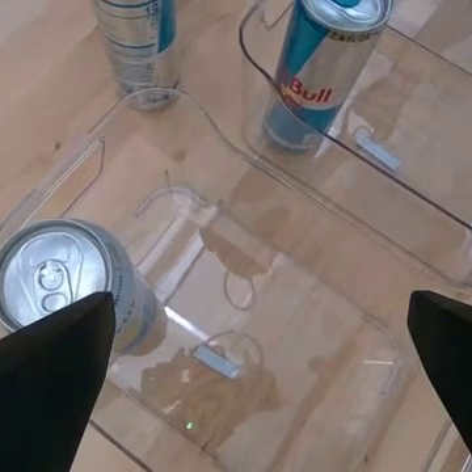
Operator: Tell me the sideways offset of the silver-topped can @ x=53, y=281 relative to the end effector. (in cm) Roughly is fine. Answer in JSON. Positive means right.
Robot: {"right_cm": -9}
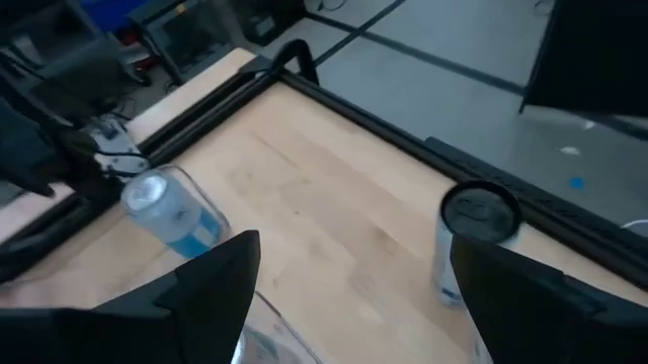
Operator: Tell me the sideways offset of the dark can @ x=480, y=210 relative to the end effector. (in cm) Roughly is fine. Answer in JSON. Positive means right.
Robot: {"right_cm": 10}
